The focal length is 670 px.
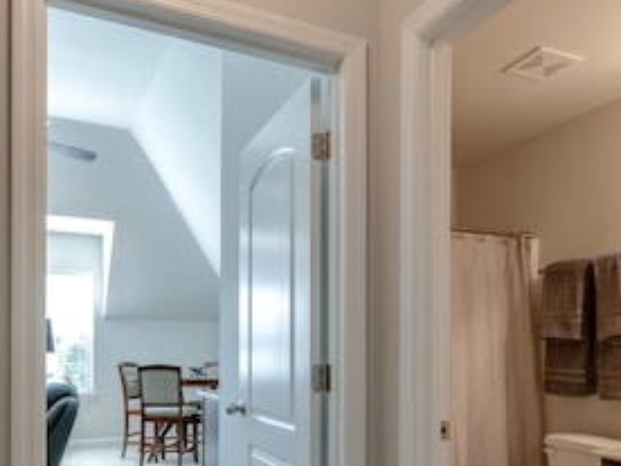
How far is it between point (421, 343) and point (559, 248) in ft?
6.55

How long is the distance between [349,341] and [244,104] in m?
1.67

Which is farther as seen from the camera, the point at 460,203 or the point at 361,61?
the point at 460,203

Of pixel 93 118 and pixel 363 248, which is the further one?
pixel 93 118

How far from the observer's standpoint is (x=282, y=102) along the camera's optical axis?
2708 mm

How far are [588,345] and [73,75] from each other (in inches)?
146

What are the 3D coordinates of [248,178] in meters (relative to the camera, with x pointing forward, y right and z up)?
(2.56, -0.23, 0.19)

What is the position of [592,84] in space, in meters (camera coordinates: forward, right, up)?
(3.03, 1.24, 0.64)

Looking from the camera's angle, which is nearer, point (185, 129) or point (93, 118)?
point (185, 129)

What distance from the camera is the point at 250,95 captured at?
10.1 ft

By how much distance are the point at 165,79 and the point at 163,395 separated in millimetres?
2935

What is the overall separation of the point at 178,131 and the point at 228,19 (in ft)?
11.0

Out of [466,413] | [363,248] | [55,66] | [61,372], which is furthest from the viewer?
[61,372]

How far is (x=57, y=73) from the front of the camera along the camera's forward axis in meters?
4.74

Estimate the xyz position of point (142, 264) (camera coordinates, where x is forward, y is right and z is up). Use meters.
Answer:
(7.01, -1.72, -0.34)

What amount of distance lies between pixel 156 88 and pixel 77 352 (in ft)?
12.3

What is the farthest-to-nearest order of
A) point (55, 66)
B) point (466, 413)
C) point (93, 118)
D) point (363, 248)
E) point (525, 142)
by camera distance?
point (93, 118) > point (55, 66) > point (525, 142) > point (466, 413) > point (363, 248)

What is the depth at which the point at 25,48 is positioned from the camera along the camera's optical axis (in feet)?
5.11

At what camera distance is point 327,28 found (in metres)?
1.95

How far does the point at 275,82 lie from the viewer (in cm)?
277

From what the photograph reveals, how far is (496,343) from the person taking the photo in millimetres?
3247

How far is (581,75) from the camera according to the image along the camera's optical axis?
2939mm

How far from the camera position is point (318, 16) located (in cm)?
196
